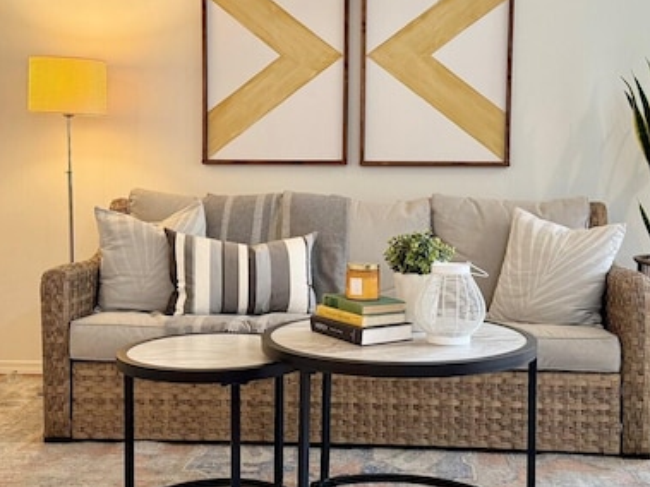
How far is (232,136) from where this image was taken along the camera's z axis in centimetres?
402

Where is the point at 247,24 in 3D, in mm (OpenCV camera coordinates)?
(-347, -986, 3961)

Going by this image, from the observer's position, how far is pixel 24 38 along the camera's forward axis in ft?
13.5

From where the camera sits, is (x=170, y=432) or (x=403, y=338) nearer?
(x=403, y=338)

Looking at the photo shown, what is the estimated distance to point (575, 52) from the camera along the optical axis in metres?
3.83

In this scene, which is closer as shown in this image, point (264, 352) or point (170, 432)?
point (264, 352)

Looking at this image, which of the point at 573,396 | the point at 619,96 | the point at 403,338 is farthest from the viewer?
the point at 619,96

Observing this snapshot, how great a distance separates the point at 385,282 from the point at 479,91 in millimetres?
981

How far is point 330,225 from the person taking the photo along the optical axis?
11.7 feet

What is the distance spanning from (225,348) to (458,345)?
68 centimetres

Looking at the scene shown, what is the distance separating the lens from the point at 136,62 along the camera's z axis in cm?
407

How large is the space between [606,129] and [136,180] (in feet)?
7.01

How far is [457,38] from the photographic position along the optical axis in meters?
3.86

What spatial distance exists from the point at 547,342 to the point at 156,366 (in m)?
1.37

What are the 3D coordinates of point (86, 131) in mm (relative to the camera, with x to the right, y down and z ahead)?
(-1100, -521, 4104)

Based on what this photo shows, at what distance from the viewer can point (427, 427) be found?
10.1ft

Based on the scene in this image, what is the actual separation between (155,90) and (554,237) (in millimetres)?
1942

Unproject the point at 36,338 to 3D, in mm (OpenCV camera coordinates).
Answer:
(-1355, 446, 4231)

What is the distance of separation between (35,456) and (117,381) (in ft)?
1.18

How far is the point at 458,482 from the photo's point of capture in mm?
2717

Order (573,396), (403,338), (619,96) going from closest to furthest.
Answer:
(403,338) < (573,396) < (619,96)

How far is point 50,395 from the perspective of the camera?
3.17 metres
